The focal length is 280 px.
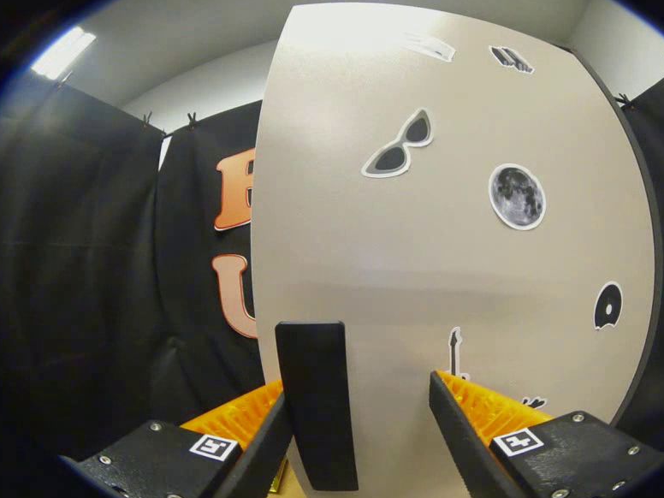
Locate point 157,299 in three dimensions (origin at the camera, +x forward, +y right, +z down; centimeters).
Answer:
(81.8, -60.5, 18.5)

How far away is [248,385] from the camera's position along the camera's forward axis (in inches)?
30.21

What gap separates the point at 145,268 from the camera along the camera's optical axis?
81.5cm

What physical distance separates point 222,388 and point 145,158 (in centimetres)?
101.6

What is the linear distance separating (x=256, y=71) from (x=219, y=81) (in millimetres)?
209

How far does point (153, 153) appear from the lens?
3.015 feet

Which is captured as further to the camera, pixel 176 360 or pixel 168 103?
pixel 168 103

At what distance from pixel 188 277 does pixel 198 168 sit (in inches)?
17.14

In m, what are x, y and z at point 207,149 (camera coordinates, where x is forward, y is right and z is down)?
(0.891, -0.460, -0.414)

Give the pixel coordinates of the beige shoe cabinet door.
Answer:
(444, 267)

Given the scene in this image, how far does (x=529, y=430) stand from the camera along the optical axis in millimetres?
57

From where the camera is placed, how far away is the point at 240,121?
86.2 cm

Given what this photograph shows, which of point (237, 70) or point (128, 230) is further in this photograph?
point (237, 70)

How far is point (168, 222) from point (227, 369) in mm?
602

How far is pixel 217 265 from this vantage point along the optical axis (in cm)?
82.0

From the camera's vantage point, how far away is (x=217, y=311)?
2.661ft

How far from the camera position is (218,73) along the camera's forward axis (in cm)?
102.8

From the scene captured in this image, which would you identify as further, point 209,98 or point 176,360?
point 209,98
